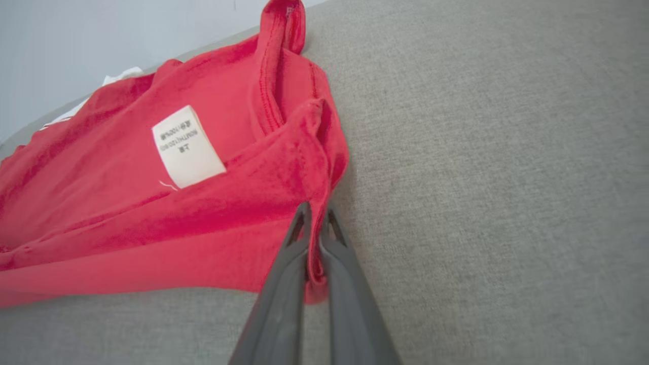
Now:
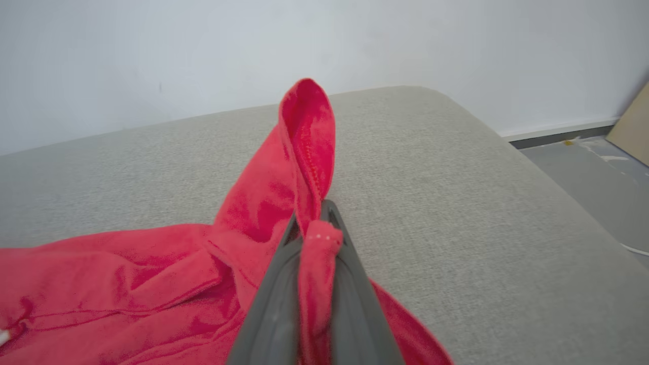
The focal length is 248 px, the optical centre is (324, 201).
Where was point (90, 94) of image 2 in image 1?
[172, 20]
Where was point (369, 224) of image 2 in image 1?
[521, 56]
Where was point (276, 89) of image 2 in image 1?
out of view
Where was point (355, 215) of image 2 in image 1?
[499, 51]
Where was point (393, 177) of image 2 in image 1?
[538, 14]
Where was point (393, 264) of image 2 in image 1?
[562, 88]
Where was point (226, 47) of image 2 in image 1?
out of view
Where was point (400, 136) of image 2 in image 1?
out of view
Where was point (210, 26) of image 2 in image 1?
out of view
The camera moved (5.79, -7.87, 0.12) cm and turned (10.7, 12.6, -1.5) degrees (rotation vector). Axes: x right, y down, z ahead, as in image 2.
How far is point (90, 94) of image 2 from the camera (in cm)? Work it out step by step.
In image 1: (172, 20)
Lens distortion: too large to triangulate
Estimated depth ≈ 47.8 cm
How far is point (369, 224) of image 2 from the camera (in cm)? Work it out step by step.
In image 1: (521, 56)
Lens distortion: too large to triangulate
Estimated depth ≈ 19.8 cm
